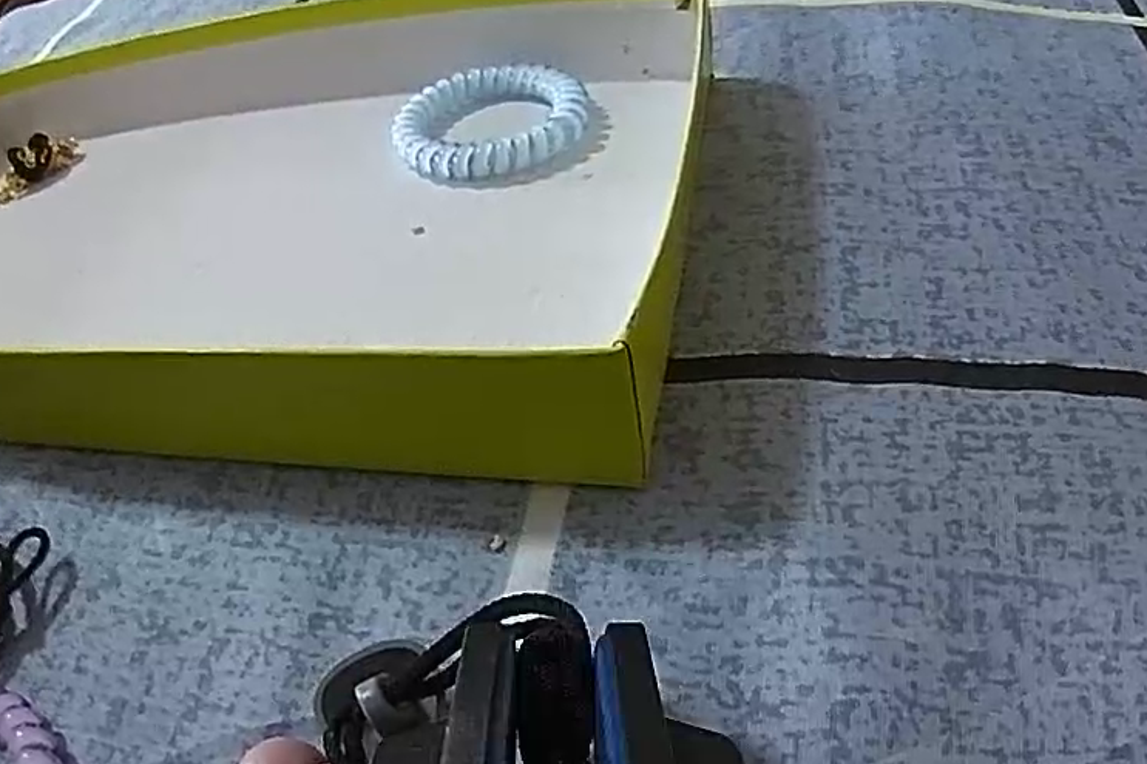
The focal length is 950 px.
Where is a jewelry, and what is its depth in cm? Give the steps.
Pixel: (417, 136)
Endpoints: (390, 134), (592, 114)
Size in pixels = √((592 − 390)² + (134 − 114)²) = 203 px
Physical size ≈ 5.3 cm
Distance = focal length × physical size / size in pixels = 950 × 5.3 / 203 = 24.8 cm
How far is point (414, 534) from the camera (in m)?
0.165
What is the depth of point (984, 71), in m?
0.235
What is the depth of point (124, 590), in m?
0.167
